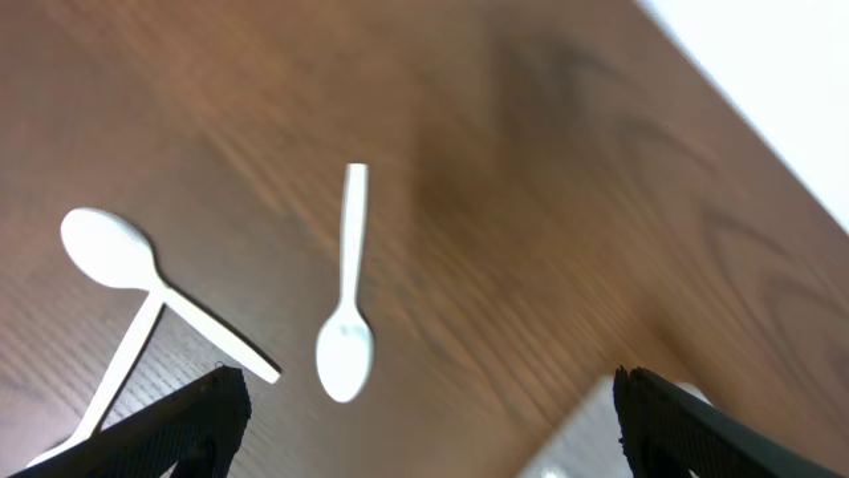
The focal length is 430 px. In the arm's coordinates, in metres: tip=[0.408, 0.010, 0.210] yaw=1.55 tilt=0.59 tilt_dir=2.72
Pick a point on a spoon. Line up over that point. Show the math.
Spoon: at (342, 344)
Spot straight below the gripper: (348, 309)
Error right in the picture ~ -0.004 m
Error up in the picture ~ -0.024 m
Picture right, in the arm's axes = (cos(yaw), sin(yaw)) = (cos(1.55), sin(1.55)) = (0.021, 1.000)
Picture up, in the arm's axes = (-sin(yaw), cos(yaw)) = (-1.000, 0.021)
Move = error right * picture right + error up * picture up = -0.004 * (0.021, 1.000) + (-0.024) * (-1.000, 0.021) = (0.024, -0.005) m
Target = tip + move = (0.408, 0.010) + (0.024, -0.005) = (0.432, 0.005) m
Length of the move = sqrt(0.024**2 + (-0.005)**2) = 0.025 m
Lined up before moving (within 0.02 m)? 0.025 >= 0.02, so no
